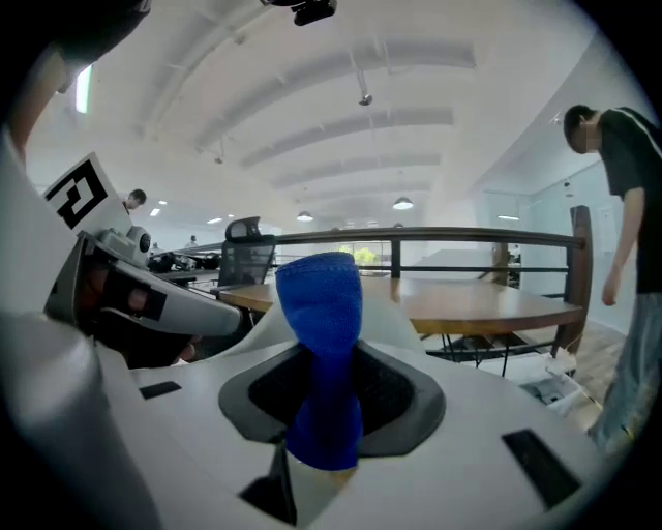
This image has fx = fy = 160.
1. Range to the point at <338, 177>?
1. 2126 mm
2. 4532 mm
2.
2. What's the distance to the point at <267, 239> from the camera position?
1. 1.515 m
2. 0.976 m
2.
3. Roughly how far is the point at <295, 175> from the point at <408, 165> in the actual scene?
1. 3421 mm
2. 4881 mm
1.
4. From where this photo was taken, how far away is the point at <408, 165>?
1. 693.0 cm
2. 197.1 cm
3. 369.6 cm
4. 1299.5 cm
3.
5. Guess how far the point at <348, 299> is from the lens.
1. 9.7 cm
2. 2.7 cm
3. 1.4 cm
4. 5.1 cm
1.
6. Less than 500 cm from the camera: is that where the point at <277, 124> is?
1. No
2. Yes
2.
